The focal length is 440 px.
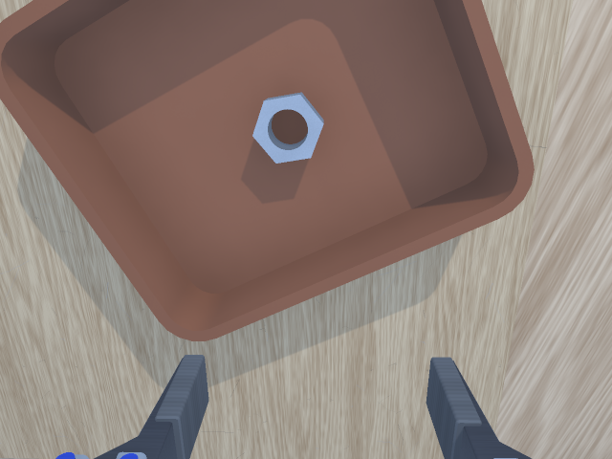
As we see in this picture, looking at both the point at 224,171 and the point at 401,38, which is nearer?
the point at 401,38

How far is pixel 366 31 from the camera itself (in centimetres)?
22.1

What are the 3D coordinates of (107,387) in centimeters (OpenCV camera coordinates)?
(-14.1, 11.3, 31.3)

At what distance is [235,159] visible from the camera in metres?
0.247

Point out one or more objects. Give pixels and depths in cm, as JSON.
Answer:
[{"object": "tray", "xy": [197, 167], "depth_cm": 25.0}, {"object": "nut", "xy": [275, 144], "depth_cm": 22.8}]

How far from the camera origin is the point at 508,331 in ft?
0.933

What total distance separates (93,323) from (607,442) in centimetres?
37.2

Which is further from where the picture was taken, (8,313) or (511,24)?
(8,313)

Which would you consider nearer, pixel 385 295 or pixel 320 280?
pixel 320 280

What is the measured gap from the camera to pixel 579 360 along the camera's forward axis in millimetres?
293

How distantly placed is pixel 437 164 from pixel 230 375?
0.195 m

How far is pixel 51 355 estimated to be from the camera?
304mm

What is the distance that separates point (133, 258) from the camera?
9.04 inches

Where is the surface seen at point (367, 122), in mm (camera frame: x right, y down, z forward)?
(33, -58, 237)

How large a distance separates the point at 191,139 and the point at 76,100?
64 mm

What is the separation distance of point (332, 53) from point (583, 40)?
128mm

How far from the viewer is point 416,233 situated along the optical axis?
22.3cm

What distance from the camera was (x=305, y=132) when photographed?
0.789 ft
